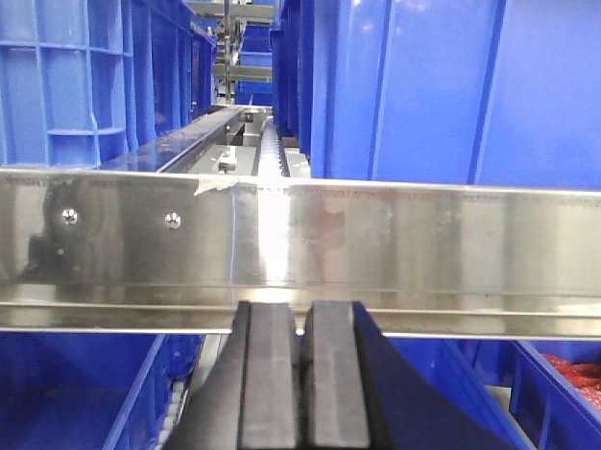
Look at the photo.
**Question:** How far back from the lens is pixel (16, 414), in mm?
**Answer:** 874

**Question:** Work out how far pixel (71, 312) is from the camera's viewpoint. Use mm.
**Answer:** 284

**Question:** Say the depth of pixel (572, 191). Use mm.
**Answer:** 285

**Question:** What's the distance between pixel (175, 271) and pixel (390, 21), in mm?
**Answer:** 190

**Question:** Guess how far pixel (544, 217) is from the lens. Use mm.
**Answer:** 286

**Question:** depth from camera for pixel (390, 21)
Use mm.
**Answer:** 270

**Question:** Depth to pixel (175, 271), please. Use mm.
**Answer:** 280

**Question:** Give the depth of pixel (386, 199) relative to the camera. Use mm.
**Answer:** 277

